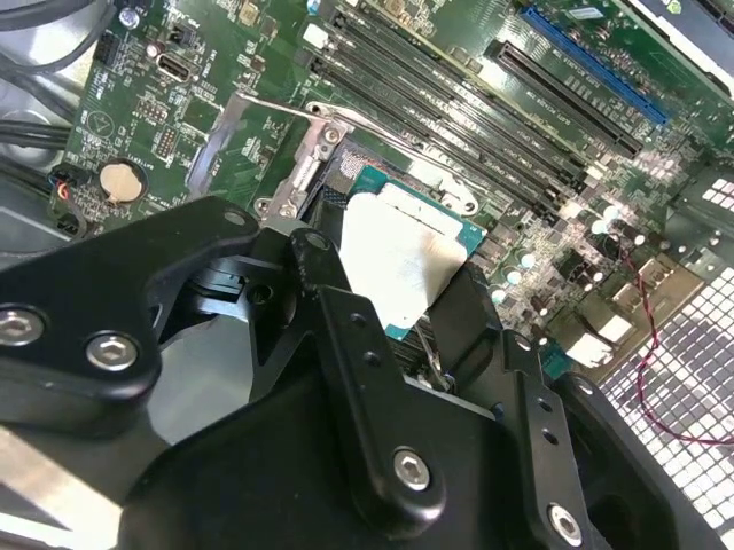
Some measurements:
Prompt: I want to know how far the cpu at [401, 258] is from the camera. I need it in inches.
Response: 5.9 in.

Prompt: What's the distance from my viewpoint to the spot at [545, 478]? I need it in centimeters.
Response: 7.6 cm.

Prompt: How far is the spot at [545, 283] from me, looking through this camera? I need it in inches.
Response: 10.6 in.

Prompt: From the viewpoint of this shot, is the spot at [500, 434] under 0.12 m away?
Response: Yes.

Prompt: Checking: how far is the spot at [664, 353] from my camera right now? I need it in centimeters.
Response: 26.7 cm.

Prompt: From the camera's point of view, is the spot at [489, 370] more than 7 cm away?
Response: Yes.

